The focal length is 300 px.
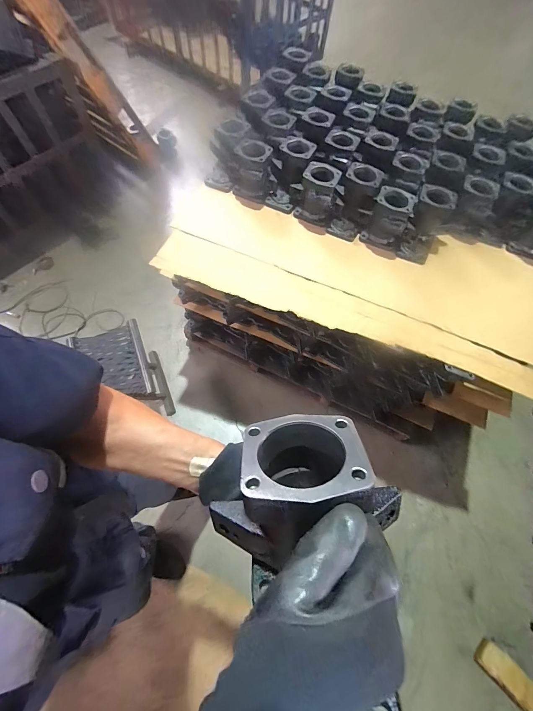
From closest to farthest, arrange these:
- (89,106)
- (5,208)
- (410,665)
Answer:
1. (410,665)
2. (5,208)
3. (89,106)

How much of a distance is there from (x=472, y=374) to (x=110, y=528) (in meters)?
0.85

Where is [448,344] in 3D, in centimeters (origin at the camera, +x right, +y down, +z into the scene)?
(48.7, -3.0, 80.1)

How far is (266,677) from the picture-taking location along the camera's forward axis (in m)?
0.15

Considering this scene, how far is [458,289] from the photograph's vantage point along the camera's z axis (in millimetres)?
893

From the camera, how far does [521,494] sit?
1292mm

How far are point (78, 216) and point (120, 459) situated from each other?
5.836ft

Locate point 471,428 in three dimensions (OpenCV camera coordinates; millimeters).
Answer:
(935, 333, 1363)

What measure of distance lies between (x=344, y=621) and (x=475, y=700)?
149.5 centimetres

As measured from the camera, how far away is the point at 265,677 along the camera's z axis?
0.15m

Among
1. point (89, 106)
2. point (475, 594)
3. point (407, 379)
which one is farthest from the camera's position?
point (89, 106)

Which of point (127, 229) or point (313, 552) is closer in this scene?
point (313, 552)

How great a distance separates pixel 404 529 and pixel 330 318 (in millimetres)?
962

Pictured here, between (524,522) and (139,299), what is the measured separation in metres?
2.00

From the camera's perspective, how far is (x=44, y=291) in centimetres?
146.6

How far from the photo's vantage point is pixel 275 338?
1.09 meters

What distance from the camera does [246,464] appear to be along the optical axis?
246 millimetres

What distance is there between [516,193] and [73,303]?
182.6cm

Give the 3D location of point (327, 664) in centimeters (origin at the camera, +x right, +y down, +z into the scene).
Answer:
(3.1, 15.6, 15.1)

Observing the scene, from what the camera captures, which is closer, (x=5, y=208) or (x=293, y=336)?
(x=293, y=336)

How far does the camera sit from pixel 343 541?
0.18 metres

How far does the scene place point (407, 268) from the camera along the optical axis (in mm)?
903

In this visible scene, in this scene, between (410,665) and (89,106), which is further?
(89,106)
